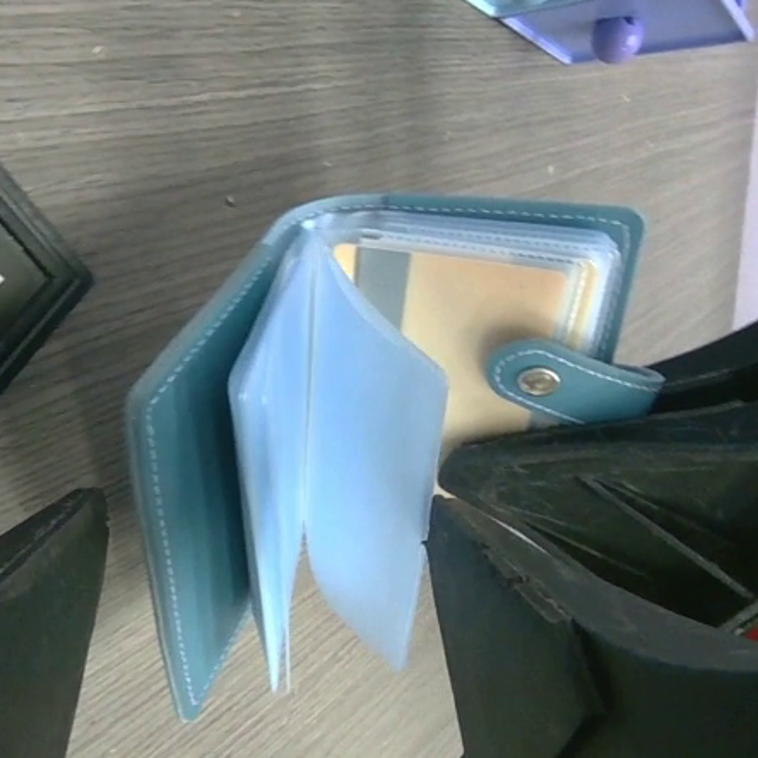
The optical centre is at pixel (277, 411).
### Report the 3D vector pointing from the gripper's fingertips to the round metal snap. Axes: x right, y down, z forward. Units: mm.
(65, -26, 27)

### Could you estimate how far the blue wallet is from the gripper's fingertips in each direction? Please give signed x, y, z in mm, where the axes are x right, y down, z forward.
(39, -48, 23)

